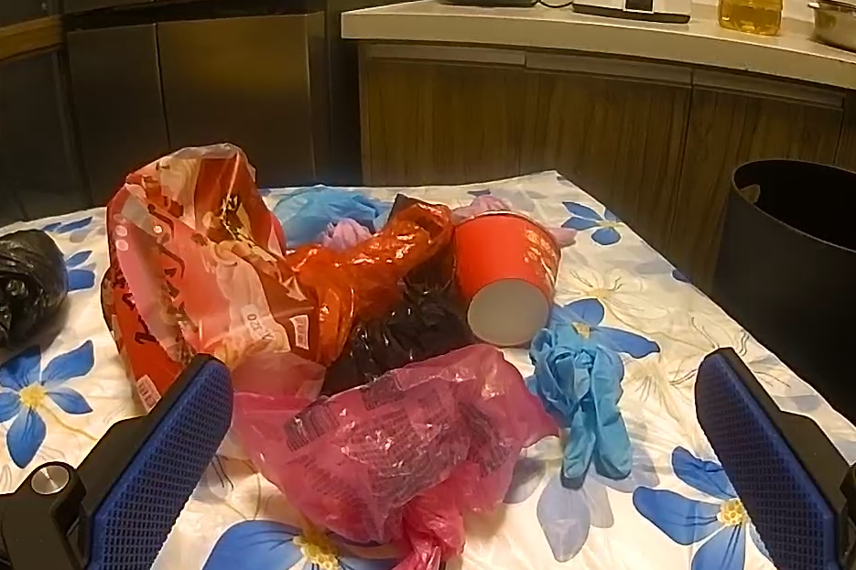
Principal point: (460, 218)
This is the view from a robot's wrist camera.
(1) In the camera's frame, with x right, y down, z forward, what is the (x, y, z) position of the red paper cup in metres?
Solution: (0.029, 0.034, 0.350)
